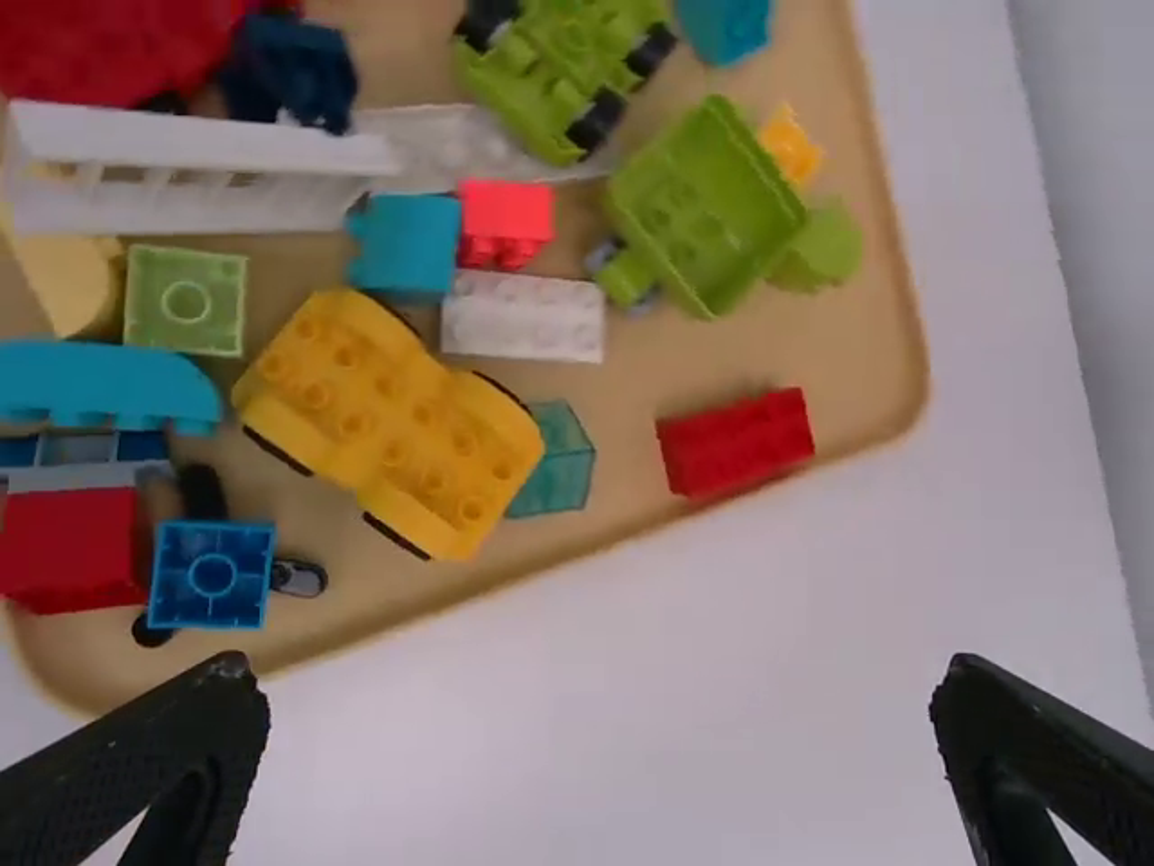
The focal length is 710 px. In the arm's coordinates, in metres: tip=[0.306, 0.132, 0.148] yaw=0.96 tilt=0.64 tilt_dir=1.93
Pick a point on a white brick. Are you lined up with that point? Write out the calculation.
White brick: pixel (523, 318)
Spot straight below the gripper: (405, 558)
Gap right in the image ≈ 0.040 m
Gap up in the image ≈ 0.091 m
Image right, in the arm's axes = (cos(yaw), sin(yaw)) = (cos(0.96), sin(0.96)) = (0.574, 0.819)
Image up, in the arm's axes = (-sin(yaw), cos(yaw)) = (-0.819, 0.574)
Move = gap right × image right + gap up × image up = 0.040 × (0.574, 0.819) + 0.091 × (-0.819, 0.574) = (-0.052, 0.085) m
Goal = tip + move = (0.306, 0.132) + (-0.052, 0.085) = (0.254, 0.217) m
Distance to move = √((-0.052)² + 0.085²) = 0.100 m
Lined up (within 0.02 m)? 0.100 ≥ 0.02, so no
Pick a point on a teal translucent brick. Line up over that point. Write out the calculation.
Teal translucent brick: pixel (558, 460)
Spot straight below the gripper: (405, 558)
Gap right in the image ≈ 0.052 m
Gap up in the image ≈ 0.036 m
Image right, in the arm's axes = (cos(yaw), sin(yaw)) = (cos(0.96), sin(0.96)) = (0.574, 0.819)
Image up, in the arm's axes = (-sin(yaw), cos(yaw)) = (-0.819, 0.574)
Move = gap right × image right + gap up × image up = 0.052 × (0.574, 0.819) + 0.036 × (-0.819, 0.574) = (0.000, 0.063) m
Goal = tip + move = (0.306, 0.132) + (0.000, 0.063) = (0.306, 0.195) m
Distance to move = √(0.000² + 0.063²) = 0.063 m
Lined up before moving (within 0.02 m)? 0.063 ≥ 0.02, so no
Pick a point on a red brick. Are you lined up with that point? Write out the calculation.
Red brick: pixel (734, 442)
Spot straight below the gripper: (405, 558)
Gap right in the image ≈ 0.129 m
Gap up in the image ≈ 0.044 m
Image right, in the arm's axes = (cos(yaw), sin(yaw)) = (cos(0.96), sin(0.96)) = (0.574, 0.819)
Image up, in the arm's axes = (-sin(yaw), cos(yaw)) = (-0.819, 0.574)
Move = gap right × image right + gap up × image up = 0.129 × (0.574, 0.819) + 0.044 × (-0.819, 0.574) = (0.038, 0.131) m
Goal = tip + move = (0.306, 0.132) + (0.038, 0.131) = (0.344, 0.263) m
Distance to move = √(0.038² + 0.131²) = 0.136 m
Lined up (within 0.02 m)? 0.136 ≥ 0.02, so no
